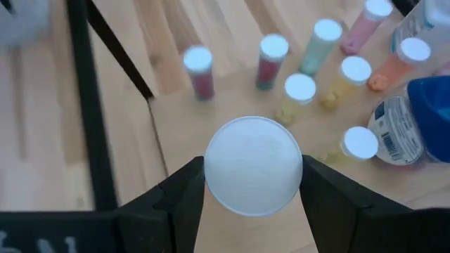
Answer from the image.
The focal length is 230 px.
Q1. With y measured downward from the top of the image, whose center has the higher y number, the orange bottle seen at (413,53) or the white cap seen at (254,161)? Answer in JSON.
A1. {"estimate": "the white cap"}

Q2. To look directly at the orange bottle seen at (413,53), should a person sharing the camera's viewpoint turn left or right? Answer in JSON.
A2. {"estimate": "right"}

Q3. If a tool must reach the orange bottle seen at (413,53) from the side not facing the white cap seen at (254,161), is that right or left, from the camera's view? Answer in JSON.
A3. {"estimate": "right"}

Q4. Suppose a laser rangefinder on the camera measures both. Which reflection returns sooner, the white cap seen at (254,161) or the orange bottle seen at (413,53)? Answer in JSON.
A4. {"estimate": "the white cap"}

